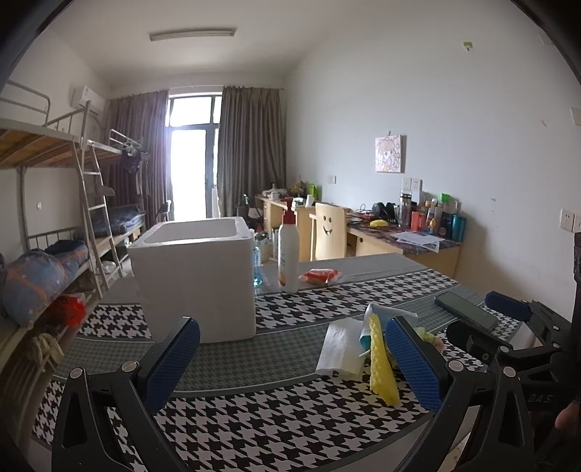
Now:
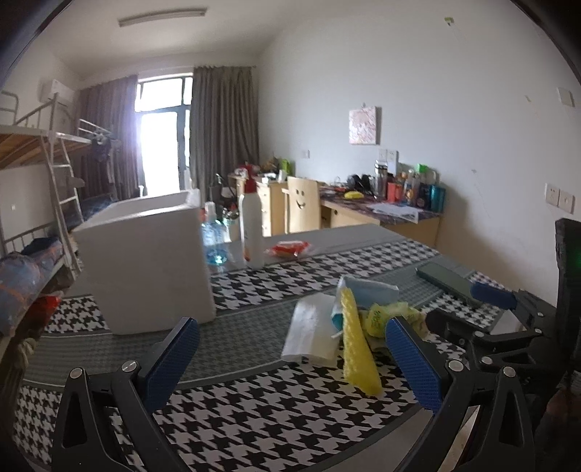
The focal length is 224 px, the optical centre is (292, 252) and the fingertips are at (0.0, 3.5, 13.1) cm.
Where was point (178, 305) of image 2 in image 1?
[223, 322]
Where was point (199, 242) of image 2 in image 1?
[249, 270]
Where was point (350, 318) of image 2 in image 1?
[376, 339]
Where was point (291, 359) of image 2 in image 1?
[323, 373]
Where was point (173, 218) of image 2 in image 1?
[226, 247]
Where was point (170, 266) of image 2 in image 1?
[221, 288]
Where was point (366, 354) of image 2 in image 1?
[388, 369]
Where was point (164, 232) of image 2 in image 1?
[217, 259]
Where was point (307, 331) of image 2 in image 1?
[338, 350]
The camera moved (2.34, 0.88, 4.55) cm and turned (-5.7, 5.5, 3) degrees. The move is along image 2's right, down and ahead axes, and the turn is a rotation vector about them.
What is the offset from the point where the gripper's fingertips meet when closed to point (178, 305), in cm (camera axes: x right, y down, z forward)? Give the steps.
In image 1: (223, 322)
Lens distortion: too large to triangulate
Depth by eye ≈ 25.6 cm
Right of the camera ≈ -14.7 cm
Down from the camera ≈ 6.7 cm
From the fingertips = (right, down, depth) - fingertips = (-14.7, 6.7, 25.6) - (0.0, 3.5, 13.1) = (-14.7, 3.2, 12.5) cm
If I closed now, would that point be between the fingertips? no
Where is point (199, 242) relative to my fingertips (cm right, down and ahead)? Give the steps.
In image 1: (249, 270)
Lens distortion: too large to triangulate
Depth by eye ≈ 24.1 cm
Right of the camera ≈ -10.6 cm
Down from the camera ≈ -1.2 cm
From the fingertips = (right, down, depth) - fingertips = (-10.6, -1.2, 24.1) - (0.0, 3.5, 13.1) = (-10.6, -4.7, 11.0) cm
If I closed now, would that point be between the fingertips? no
